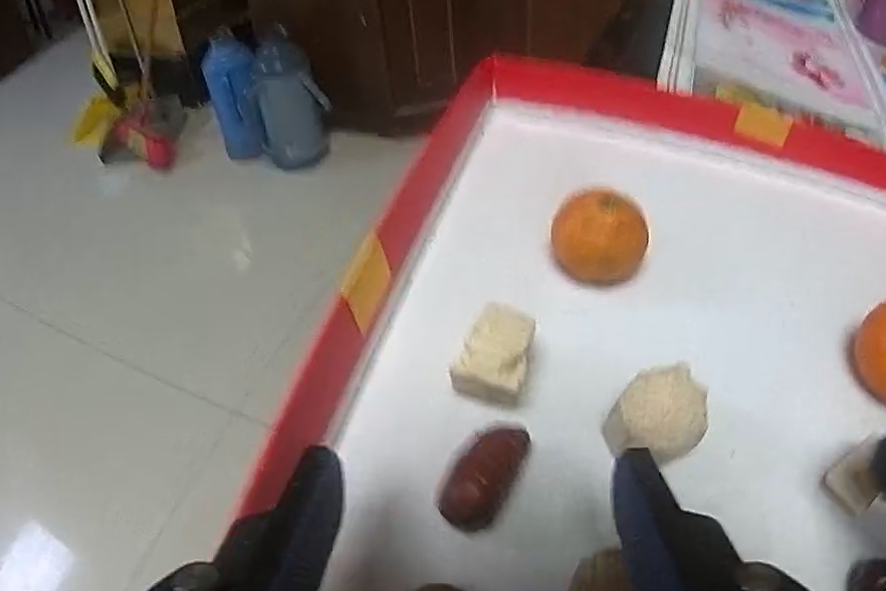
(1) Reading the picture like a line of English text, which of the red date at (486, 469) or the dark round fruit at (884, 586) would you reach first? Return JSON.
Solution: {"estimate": "the red date"}
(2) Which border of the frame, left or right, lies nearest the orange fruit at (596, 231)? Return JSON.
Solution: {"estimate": "right"}
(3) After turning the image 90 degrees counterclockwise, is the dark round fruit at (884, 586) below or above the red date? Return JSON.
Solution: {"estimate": "above"}
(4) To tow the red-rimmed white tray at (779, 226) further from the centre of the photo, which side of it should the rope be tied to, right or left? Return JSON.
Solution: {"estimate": "right"}
